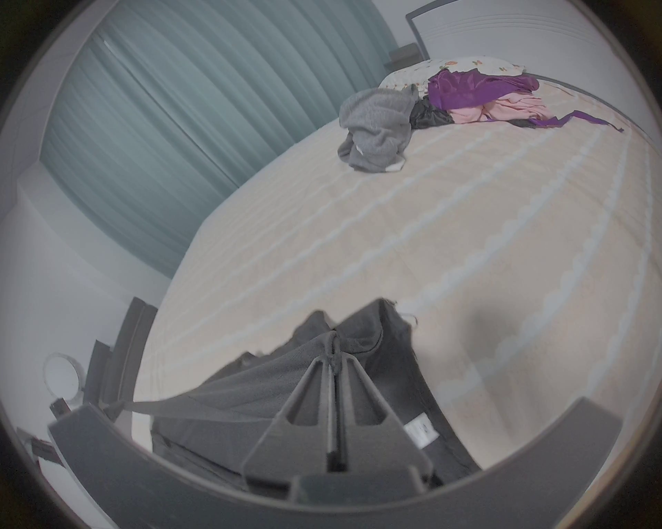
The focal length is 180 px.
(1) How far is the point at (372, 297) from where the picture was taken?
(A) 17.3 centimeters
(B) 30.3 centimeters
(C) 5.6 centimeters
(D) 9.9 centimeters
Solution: (A) 17.3 centimeters
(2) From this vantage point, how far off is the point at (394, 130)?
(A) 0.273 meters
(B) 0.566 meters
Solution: (A) 0.273 meters
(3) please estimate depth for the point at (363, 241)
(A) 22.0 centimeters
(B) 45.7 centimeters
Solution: (A) 22.0 centimeters
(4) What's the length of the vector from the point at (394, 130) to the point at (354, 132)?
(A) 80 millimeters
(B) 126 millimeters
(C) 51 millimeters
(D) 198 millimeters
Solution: (A) 80 millimeters
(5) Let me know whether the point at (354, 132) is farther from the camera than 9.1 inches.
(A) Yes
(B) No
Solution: (A) Yes
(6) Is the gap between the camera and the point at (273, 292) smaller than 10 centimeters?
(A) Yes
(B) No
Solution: (B) No
